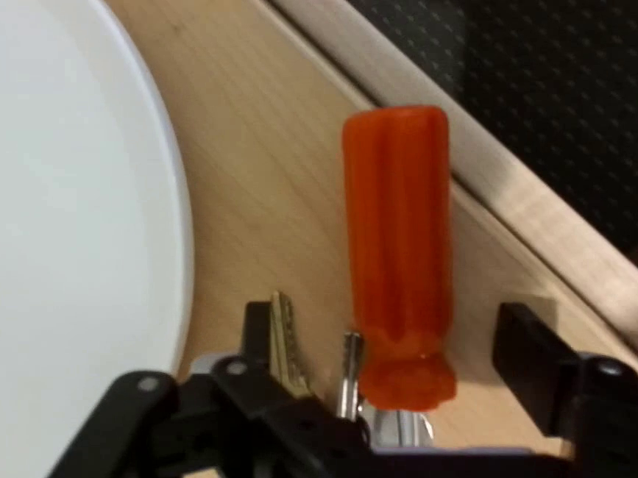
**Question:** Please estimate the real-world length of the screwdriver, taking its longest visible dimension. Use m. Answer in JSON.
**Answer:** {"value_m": 0.09}

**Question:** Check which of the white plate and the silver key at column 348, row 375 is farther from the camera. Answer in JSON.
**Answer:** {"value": "white plate"}

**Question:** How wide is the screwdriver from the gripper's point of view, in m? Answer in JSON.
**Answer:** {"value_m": 0.03}

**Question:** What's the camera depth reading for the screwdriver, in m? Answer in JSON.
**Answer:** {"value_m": 0.15}

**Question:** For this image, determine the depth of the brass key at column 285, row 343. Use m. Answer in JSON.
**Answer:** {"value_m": 0.18}

